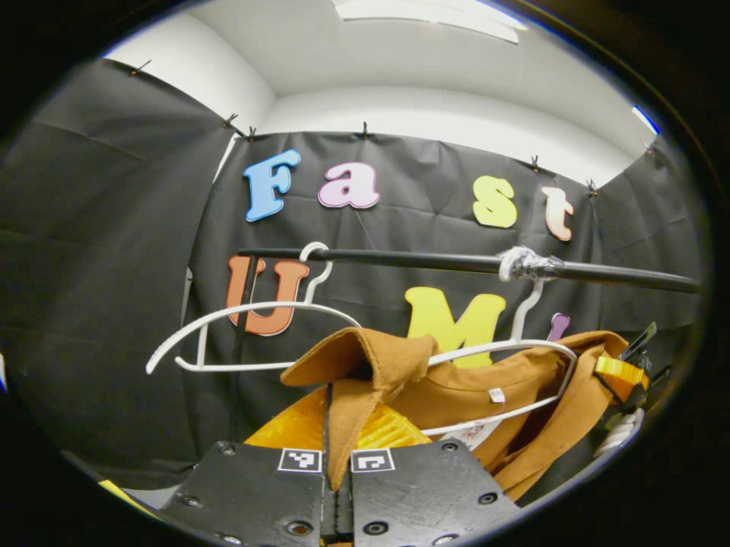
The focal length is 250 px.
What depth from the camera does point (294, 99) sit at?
152.5 cm

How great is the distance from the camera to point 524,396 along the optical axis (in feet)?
0.540

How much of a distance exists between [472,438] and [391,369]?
0.141 meters

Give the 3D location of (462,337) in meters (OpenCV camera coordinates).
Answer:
(0.286, 0.208, 0.652)

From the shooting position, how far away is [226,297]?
30.30 inches

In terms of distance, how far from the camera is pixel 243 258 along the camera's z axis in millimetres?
777

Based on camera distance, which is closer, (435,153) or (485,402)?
(485,402)

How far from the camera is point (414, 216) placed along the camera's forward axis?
2.507ft

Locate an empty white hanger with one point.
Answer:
(246, 307)

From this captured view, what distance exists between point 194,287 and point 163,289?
0.141 m

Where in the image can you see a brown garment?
(462, 391)

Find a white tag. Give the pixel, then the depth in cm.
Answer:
(474, 433), 15.1 cm

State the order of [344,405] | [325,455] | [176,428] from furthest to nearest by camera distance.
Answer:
[176,428]
[344,405]
[325,455]

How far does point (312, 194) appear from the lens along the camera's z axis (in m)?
0.812

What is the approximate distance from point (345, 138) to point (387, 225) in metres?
0.498

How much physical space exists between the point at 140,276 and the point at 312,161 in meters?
0.787

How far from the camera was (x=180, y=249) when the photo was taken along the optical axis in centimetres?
69.3

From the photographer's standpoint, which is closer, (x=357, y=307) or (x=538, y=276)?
(x=538, y=276)

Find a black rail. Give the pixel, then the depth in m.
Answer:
(432,262), 0.219 m

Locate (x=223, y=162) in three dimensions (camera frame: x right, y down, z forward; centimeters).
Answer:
(-60.8, -56.1, 84.3)

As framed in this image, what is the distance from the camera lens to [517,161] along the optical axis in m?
0.755
